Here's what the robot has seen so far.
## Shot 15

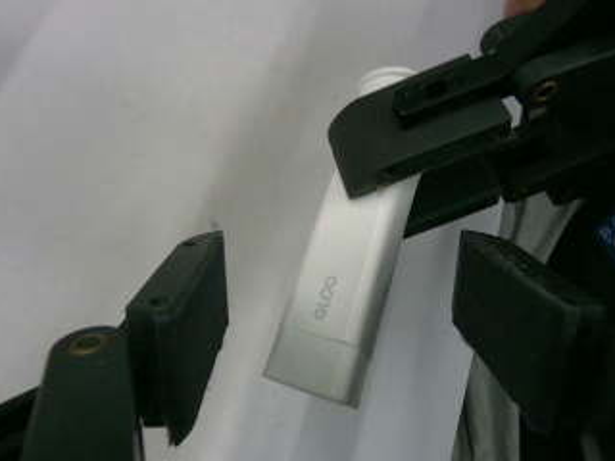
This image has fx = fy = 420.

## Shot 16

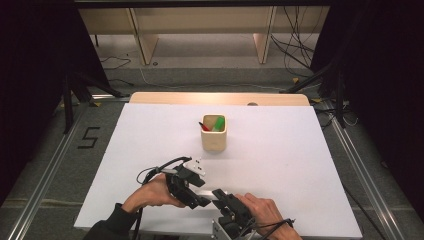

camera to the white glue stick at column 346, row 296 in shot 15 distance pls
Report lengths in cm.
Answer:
roughly 9.2 cm
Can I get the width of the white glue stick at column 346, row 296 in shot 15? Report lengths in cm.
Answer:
roughly 2.0 cm
